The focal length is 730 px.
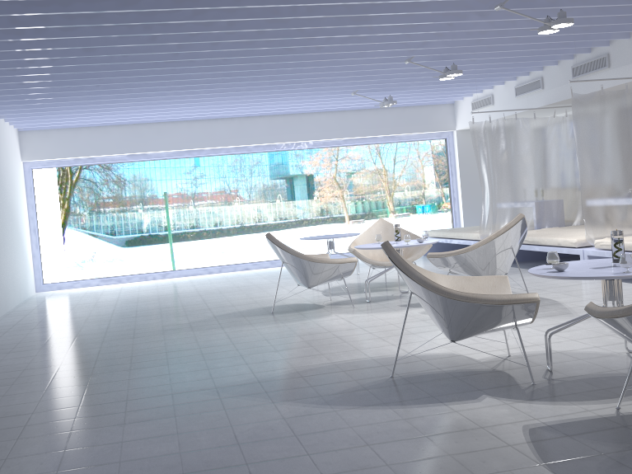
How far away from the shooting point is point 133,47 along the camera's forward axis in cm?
641

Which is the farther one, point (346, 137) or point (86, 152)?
point (346, 137)

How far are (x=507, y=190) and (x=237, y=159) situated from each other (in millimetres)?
5510

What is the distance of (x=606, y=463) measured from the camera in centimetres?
262

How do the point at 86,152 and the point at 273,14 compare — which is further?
the point at 86,152

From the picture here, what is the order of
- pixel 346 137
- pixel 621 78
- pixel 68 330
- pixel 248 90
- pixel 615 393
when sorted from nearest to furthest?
pixel 615 393 → pixel 68 330 → pixel 621 78 → pixel 248 90 → pixel 346 137

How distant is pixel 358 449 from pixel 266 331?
298cm

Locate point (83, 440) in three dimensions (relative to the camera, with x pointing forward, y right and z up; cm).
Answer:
(337, -108, -94)

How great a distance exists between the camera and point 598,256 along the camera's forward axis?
7.35 metres

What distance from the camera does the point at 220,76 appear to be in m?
7.97

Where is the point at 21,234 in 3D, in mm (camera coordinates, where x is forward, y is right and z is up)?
(10218, -4178, 35)

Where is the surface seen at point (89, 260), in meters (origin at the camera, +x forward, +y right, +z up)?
(12.80, -4.01, -0.41)

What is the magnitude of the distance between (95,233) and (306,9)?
8268mm

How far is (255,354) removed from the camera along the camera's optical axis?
16.5 ft

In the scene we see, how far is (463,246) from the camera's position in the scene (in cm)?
1178

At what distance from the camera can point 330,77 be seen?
28.3 feet

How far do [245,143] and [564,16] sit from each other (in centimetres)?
653

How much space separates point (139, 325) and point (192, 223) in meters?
6.49

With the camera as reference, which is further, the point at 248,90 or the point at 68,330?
the point at 248,90

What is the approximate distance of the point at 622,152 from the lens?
24.5ft

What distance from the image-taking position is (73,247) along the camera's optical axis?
12.7m

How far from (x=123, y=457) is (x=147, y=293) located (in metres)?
6.69

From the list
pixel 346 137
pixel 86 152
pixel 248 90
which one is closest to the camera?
pixel 248 90
